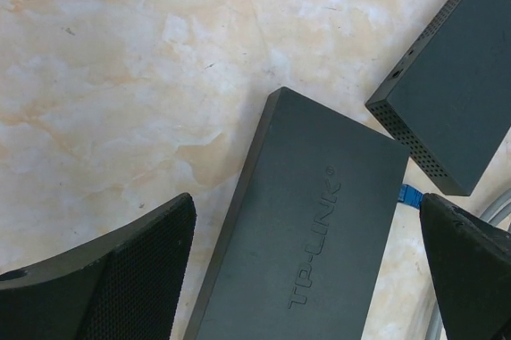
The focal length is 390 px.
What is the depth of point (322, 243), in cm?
22.8
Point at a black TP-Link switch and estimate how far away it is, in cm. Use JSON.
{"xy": [281, 304], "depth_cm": 21.5}
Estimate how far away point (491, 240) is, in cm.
9.8
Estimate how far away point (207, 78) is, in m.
0.231
